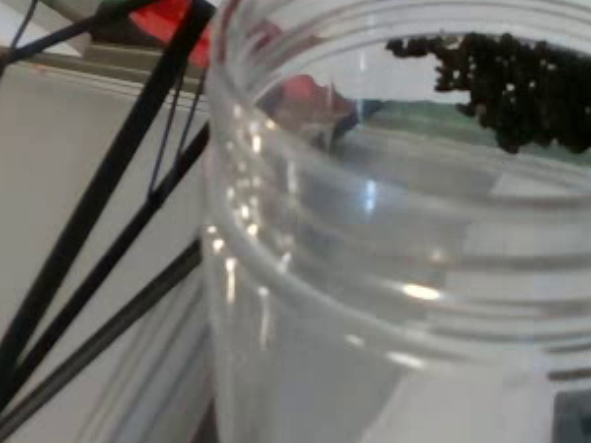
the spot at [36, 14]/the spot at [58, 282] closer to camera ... spot at [58, 282]
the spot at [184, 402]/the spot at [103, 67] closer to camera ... spot at [184, 402]
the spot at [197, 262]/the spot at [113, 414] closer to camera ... spot at [197, 262]
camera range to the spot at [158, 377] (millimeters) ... 1126
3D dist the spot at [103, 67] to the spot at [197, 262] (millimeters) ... 866
